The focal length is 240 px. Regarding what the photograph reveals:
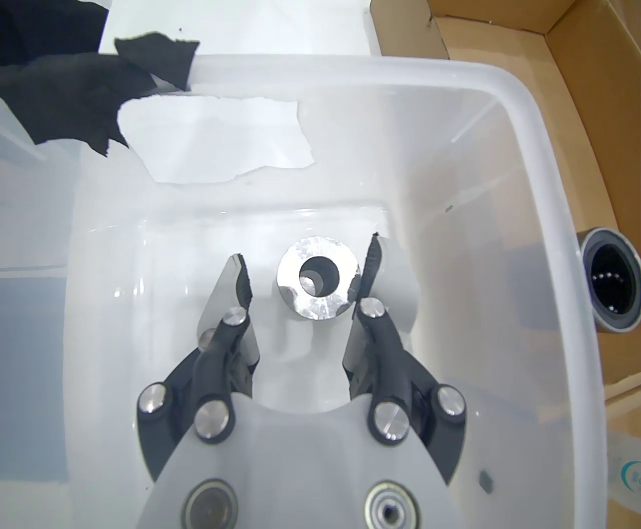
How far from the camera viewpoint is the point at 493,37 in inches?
8.31

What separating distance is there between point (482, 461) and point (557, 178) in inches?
4.71

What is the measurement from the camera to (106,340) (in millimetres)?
141

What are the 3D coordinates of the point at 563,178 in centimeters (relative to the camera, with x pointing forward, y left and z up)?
(18.7, -21.8, 6.6)

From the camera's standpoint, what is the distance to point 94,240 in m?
0.150

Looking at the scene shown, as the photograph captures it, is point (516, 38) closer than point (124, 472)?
No

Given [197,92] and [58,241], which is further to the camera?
[58,241]

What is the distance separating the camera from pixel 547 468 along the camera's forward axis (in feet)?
0.221

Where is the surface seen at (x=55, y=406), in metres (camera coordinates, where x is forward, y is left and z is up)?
(0.131, 0.155, -0.092)

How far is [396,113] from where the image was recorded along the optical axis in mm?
90

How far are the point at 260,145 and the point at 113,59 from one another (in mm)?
53

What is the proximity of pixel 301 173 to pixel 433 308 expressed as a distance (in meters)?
0.106

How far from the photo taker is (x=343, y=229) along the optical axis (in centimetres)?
16.7

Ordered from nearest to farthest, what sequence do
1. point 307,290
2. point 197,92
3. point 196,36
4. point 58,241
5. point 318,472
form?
point 318,472 → point 197,92 → point 307,290 → point 58,241 → point 196,36

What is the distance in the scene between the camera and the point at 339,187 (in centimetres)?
15.0

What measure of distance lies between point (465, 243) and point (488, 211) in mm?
18

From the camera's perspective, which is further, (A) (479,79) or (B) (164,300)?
(B) (164,300)

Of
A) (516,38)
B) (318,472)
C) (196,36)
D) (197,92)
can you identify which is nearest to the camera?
(318,472)

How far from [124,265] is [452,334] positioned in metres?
0.196

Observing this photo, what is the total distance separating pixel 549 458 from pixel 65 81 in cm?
19.4

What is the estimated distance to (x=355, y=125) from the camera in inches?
3.77

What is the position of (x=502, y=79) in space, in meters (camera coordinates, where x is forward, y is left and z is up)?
(0.077, -0.067, 0.062)

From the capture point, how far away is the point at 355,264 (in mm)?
110
